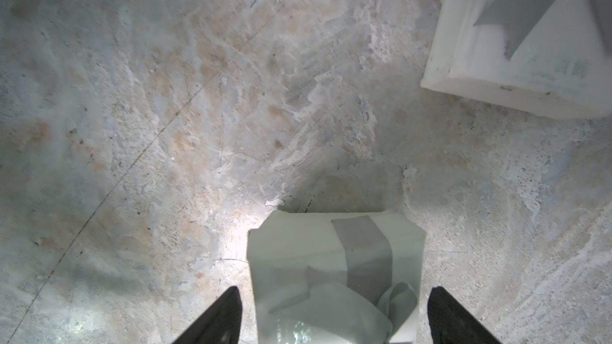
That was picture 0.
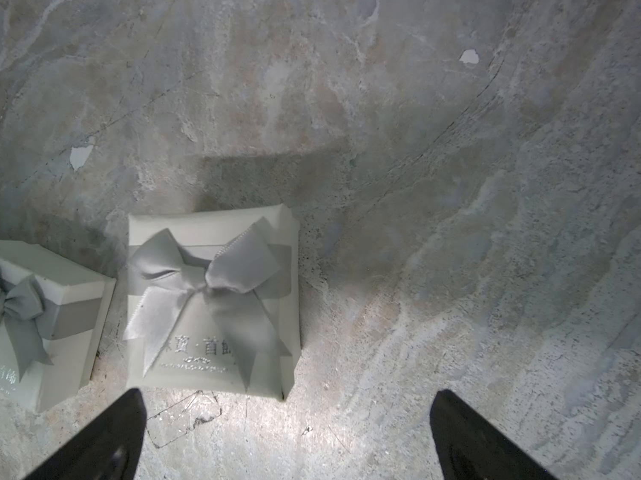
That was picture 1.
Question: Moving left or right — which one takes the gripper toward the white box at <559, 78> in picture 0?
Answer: right

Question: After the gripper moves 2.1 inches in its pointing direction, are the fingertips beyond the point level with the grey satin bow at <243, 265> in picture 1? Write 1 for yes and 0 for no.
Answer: 1

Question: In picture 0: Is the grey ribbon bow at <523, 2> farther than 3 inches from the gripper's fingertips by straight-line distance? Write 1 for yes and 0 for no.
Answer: 1

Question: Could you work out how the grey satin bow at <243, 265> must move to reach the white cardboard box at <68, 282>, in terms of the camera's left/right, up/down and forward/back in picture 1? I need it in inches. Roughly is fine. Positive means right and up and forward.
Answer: [-4, 0, 2]

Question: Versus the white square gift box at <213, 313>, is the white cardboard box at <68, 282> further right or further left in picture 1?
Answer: left

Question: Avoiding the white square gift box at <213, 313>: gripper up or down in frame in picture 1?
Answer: down

